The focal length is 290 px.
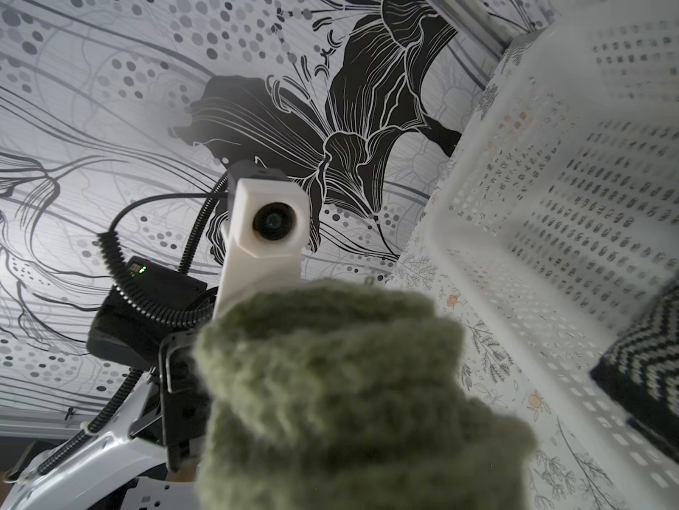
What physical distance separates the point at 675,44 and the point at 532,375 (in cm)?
27.4

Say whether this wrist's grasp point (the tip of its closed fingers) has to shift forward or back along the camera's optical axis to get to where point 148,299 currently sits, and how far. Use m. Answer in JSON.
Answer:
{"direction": "forward", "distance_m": 0.107}

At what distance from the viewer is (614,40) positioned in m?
0.245

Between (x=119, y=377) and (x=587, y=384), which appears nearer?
(x=587, y=384)

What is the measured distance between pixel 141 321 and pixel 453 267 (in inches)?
11.19

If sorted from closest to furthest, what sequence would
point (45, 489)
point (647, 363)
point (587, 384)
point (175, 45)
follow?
point (647, 363) < point (587, 384) < point (45, 489) < point (175, 45)

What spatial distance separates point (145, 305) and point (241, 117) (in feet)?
1.363

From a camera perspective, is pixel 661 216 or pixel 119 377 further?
pixel 119 377

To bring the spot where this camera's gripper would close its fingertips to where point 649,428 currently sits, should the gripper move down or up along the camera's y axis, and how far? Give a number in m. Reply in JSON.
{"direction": "down", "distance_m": 0.037}

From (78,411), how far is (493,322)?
89.4 cm

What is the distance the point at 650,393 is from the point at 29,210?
78.9 centimetres

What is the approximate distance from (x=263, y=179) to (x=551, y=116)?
34.8cm

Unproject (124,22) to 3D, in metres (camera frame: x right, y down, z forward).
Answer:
(-0.314, -0.318, 0.445)

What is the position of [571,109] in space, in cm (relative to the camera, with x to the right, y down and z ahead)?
(27.0, -15.6, 30.9)

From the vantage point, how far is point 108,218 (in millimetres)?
544

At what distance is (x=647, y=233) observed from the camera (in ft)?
0.777

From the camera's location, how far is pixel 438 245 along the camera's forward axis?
350mm

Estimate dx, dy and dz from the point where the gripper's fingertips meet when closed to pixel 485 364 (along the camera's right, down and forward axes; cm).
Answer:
(18.1, 8.0, 25.9)

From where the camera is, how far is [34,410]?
67.0cm

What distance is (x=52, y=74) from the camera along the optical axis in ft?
1.489

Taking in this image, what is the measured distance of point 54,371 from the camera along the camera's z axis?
0.643 meters

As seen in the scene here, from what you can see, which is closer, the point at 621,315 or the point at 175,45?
the point at 621,315

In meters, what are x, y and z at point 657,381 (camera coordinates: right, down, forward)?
(0.173, 0.064, 0.141)

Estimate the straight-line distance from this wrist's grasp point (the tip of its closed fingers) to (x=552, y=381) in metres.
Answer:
0.173

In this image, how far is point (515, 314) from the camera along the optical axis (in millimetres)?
249

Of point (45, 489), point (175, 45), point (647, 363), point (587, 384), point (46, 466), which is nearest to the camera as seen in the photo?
point (647, 363)

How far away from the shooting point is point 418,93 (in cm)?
56.4
